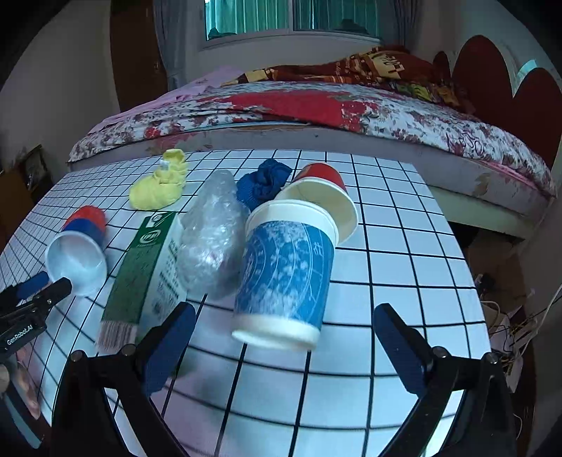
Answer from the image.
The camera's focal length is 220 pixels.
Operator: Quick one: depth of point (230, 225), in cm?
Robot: 16.6 cm
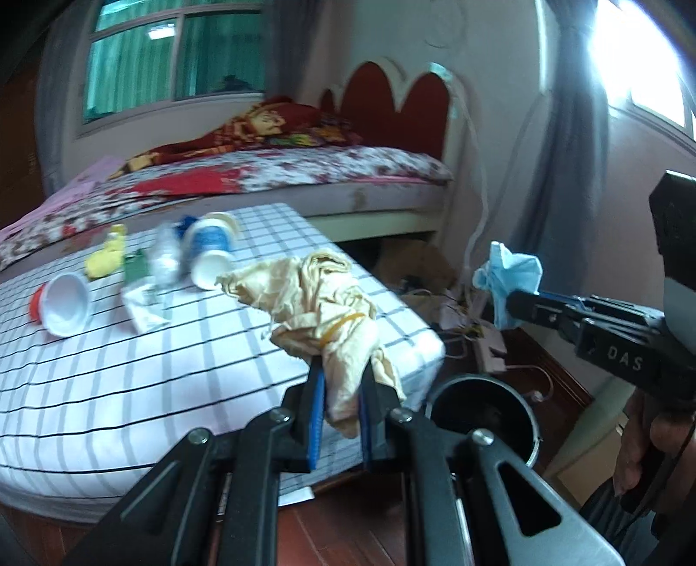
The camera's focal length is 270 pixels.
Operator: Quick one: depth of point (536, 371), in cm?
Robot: 73.8 cm
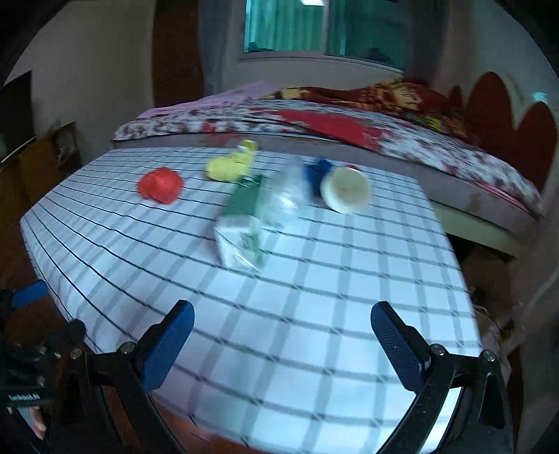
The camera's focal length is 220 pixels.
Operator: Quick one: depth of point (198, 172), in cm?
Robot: 42.4 cm
